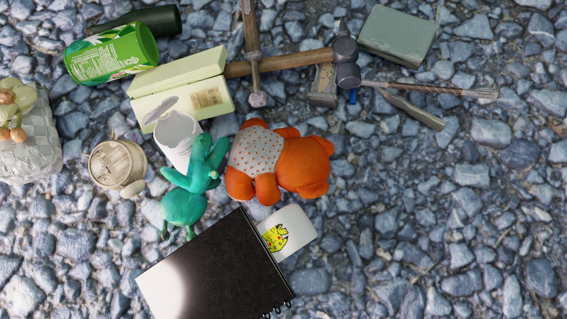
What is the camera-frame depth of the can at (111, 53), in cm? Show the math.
Opposite edges: (67, 69), (155, 40)
Real size parallel to the image plane ≈ 16.7 cm
Size in the image = √((155 − 67)² + (69 − 40)²) = 93 px
Focal length ≈ 410 px
Depth = focal length × real size / size in the image = 410 × 16.7 / 93 = 73.6 cm
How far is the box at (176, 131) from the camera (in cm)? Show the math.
Opposite edges: (143, 117), (186, 174)
Real size parallel to the image plane ≈ 11.8 cm
Size in the image = √((186 − 143)² + (174 − 117)²) = 71 px
Depth = focal length × real size / size in the image = 410 × 11.8 / 71 = 68.1 cm
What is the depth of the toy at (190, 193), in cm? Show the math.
Opposite edges: (211, 137), (187, 240)
Real size parallel to the image plane ≈ 17.3 cm
Size in the image = √((211 − 187)² + (240 − 137)²) = 106 px
Depth = focal length × real size / size in the image = 410 × 17.3 / 106 = 66.9 cm
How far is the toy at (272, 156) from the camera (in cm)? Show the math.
Opposite edges: (227, 163), (330, 163)
Real size parallel to the image plane ≈ 17.6 cm
Size in the image = 330 − 227 = 103 px
Depth = focal length × real size / size in the image = 410 × 17.6 / 103 = 70.1 cm
